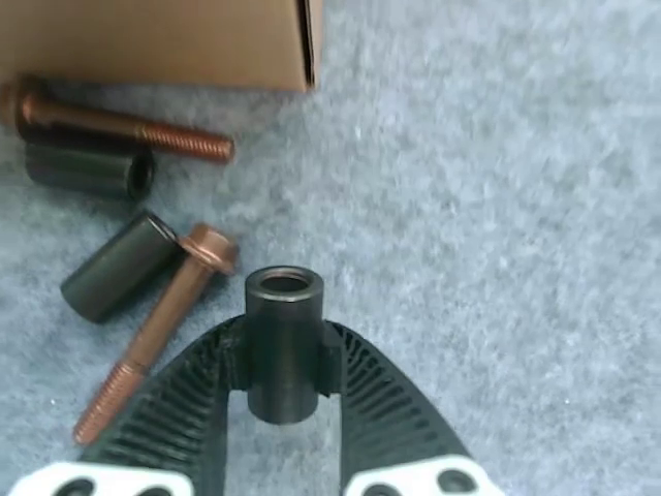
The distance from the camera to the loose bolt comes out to 0.150 m.
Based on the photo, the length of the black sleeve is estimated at 0.038 m.
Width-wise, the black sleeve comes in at 0.017 m.
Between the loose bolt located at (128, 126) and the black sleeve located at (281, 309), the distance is 0.089 m.
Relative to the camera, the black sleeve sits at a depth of 0.104 m.
